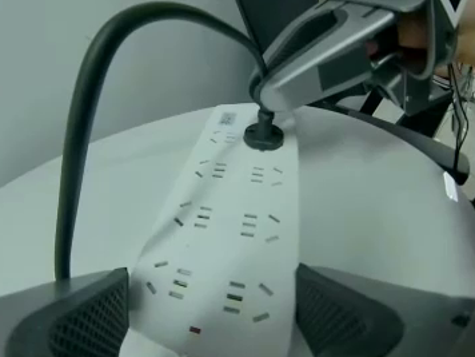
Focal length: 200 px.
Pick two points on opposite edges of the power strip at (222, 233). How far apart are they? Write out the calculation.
True span ≈ 10.0 cm
Endpoints: (154, 228), (298, 239)
Apparent span = √((298 - 154)² + (239 - 228)²) = 144 px
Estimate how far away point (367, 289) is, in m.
0.051
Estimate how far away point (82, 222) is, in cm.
16.7
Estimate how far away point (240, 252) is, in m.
0.119
